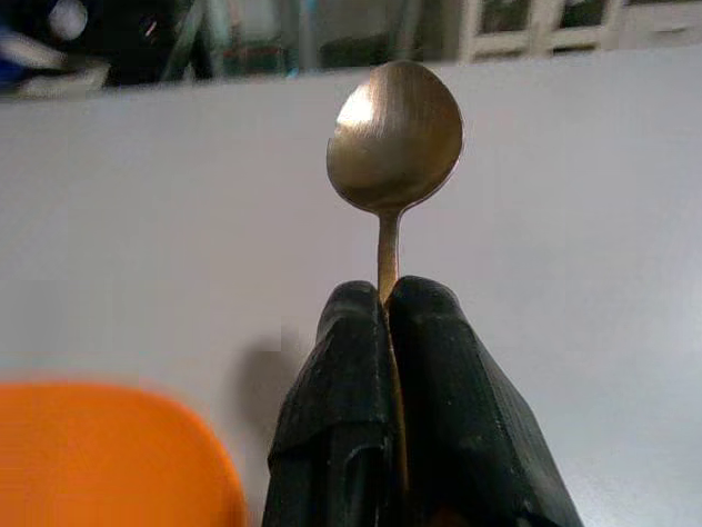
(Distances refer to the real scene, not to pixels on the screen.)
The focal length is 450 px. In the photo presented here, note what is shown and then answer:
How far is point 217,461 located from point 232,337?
6.4 centimetres

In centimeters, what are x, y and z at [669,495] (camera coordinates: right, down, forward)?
(9.5, 6.9, 13.4)

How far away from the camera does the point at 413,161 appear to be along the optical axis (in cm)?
12.6

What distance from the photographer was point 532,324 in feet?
0.63

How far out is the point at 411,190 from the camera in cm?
12.6

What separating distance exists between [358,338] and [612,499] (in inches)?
4.50

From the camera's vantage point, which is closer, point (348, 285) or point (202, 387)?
point (348, 285)

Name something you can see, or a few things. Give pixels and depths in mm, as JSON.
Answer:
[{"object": "brass-coloured spoon", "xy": [393, 140], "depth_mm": 128}]

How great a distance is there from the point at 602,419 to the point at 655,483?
2.3 cm

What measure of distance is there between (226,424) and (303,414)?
10.7 cm

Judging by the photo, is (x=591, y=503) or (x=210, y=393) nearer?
(x=591, y=503)

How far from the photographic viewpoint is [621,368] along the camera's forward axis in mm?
172

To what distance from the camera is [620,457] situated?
144 millimetres

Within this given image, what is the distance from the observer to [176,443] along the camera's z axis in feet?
0.47

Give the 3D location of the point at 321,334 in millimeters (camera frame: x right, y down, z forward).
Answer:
(-5, 13, 81)

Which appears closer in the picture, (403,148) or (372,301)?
(372,301)

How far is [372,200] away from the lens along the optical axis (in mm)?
130

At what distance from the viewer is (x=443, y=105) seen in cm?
12.5
